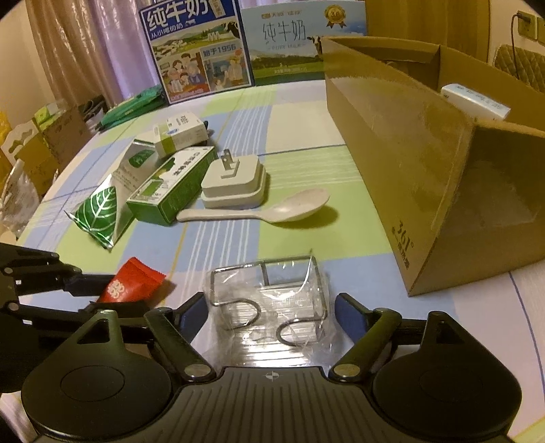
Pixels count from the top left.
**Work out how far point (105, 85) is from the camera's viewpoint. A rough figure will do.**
116 centimeters

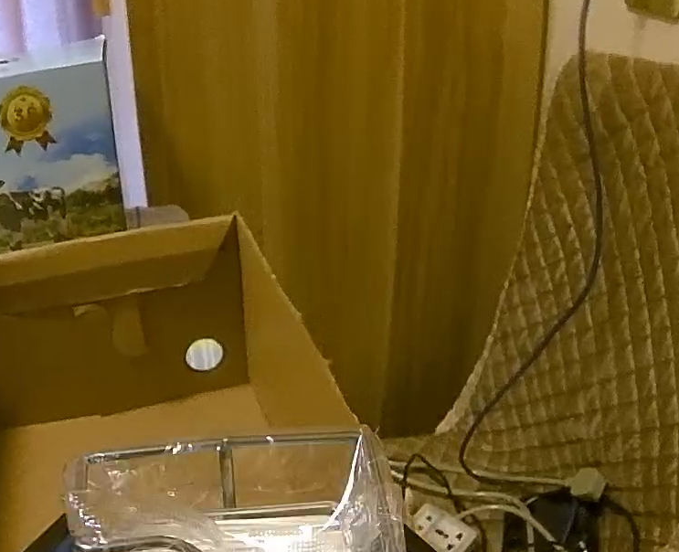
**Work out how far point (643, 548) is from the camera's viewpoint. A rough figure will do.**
60 centimeters

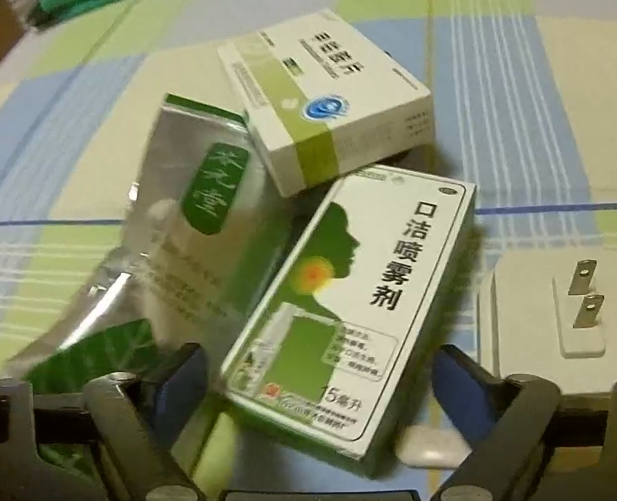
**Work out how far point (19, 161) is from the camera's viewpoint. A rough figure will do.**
31 centimeters

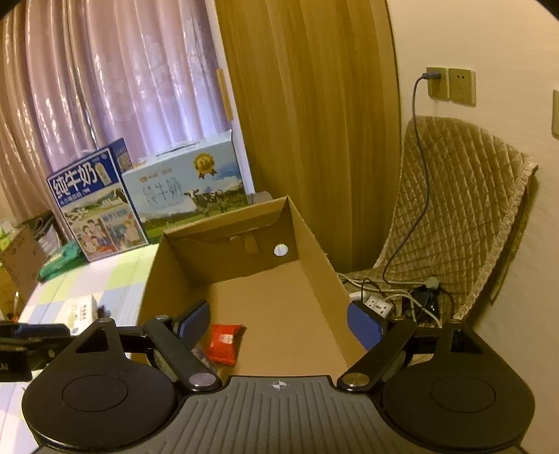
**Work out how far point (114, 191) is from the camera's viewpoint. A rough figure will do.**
53 centimeters

